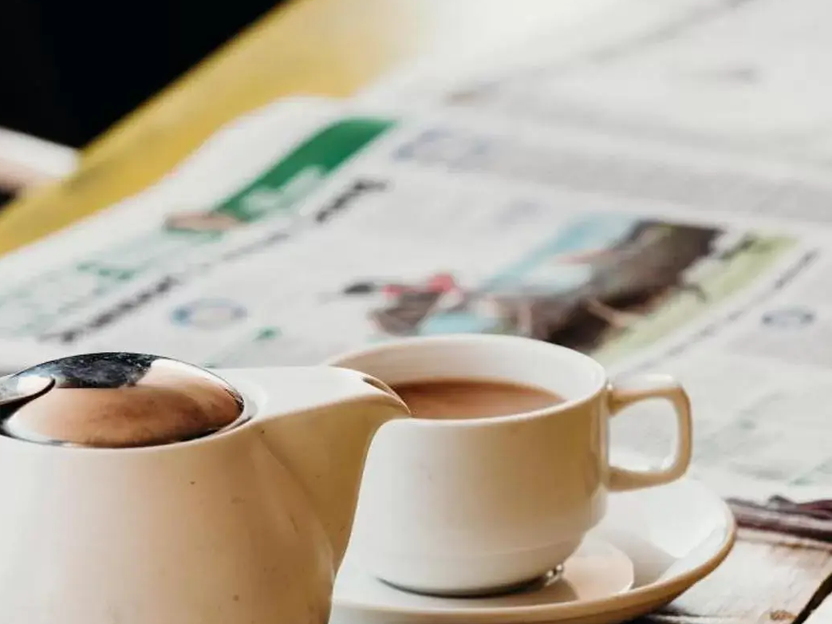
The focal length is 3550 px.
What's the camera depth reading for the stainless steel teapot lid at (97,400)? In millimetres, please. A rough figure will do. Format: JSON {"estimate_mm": 1010}
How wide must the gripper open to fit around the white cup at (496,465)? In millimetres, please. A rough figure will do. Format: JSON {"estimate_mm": 112}
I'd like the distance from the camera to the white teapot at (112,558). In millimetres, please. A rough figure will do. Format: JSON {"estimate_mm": 993}
